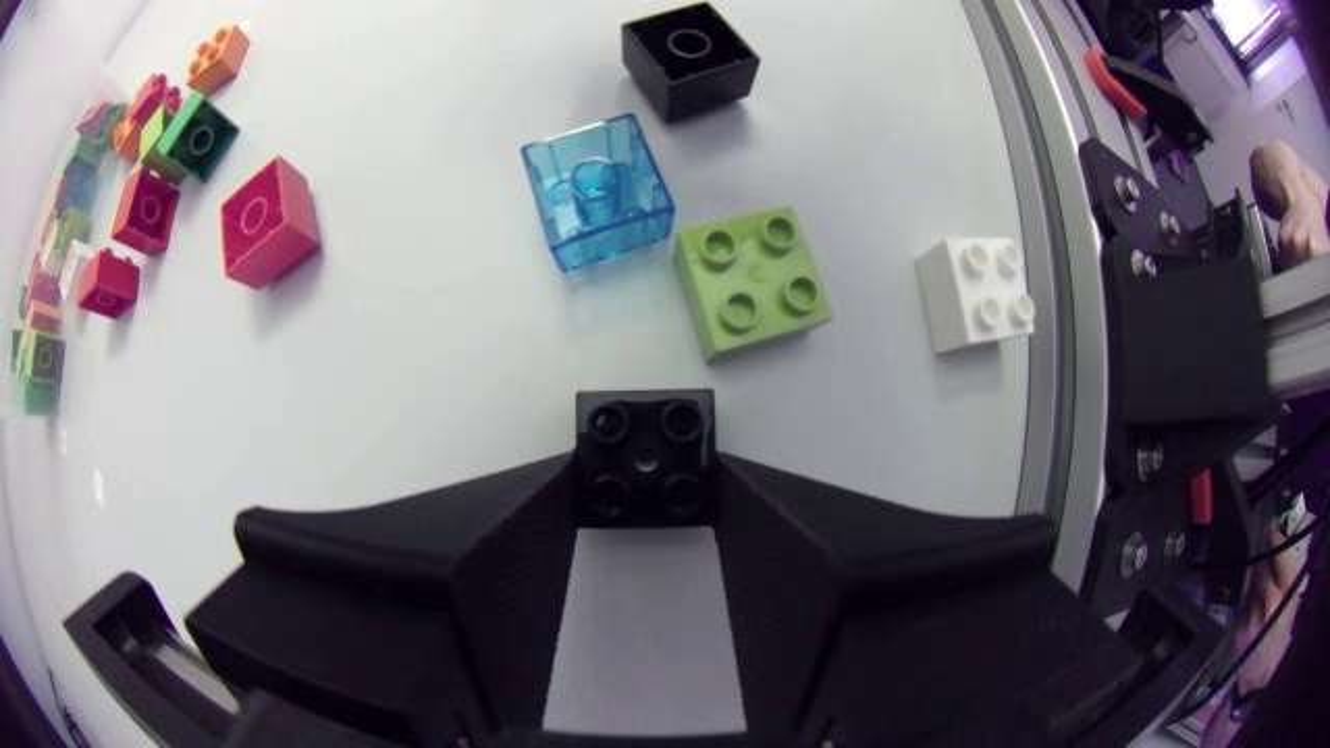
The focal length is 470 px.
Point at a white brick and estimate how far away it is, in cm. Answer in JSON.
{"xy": [977, 291], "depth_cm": 11.2}
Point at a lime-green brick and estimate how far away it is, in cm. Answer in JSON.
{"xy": [753, 281], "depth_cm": 11.2}
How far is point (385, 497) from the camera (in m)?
0.118
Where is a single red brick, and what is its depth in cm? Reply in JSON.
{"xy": [273, 219], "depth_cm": 11.5}
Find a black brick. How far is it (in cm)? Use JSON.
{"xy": [647, 445], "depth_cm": 10.3}
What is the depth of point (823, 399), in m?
0.125
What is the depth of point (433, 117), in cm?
14.1
